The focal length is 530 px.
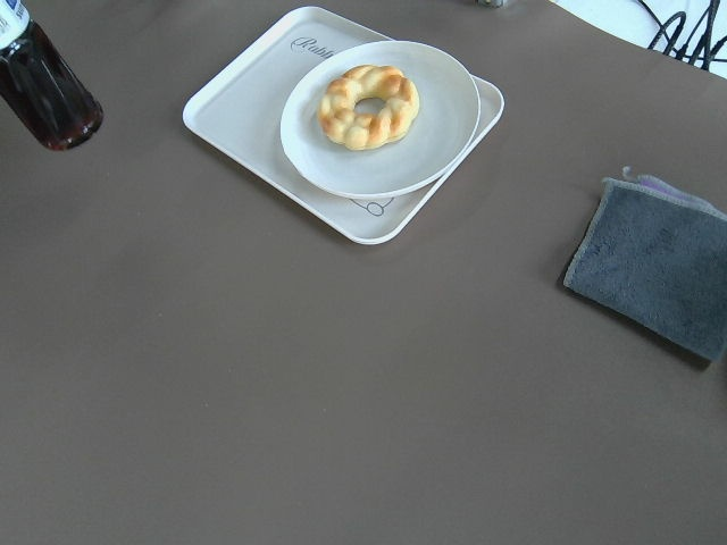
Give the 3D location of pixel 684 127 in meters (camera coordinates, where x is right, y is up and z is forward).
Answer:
(0.296, 0.133, 0.485)

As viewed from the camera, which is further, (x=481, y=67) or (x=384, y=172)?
(x=481, y=67)

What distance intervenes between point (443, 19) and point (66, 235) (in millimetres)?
481

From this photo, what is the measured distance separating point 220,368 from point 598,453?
12.02 inches

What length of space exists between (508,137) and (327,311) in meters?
0.245

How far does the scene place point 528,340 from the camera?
1.378ft

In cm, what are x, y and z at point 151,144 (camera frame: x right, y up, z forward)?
(-24.2, 14.3, 59.6)

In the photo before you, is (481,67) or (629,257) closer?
(629,257)

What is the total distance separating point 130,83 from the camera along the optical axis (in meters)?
0.652

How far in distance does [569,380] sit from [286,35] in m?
0.507

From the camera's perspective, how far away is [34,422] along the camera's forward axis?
1.511ft

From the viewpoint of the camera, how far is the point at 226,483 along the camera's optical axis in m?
0.409

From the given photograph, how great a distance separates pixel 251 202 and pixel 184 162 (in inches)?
4.09

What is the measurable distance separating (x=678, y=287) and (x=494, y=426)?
18.1 centimetres

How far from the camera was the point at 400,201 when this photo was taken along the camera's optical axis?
498mm

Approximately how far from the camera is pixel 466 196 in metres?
0.491

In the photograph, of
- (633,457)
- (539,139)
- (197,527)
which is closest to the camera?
(633,457)

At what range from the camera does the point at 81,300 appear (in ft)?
1.684

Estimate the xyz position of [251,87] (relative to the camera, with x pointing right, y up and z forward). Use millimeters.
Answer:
(-131, 212, 608)

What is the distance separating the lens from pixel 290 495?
397 mm

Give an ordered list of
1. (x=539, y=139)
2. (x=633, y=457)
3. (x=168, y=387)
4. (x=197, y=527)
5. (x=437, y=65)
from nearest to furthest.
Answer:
(x=633, y=457) → (x=197, y=527) → (x=168, y=387) → (x=539, y=139) → (x=437, y=65)

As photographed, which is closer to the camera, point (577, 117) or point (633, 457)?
point (633, 457)

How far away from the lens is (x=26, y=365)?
49.0 cm
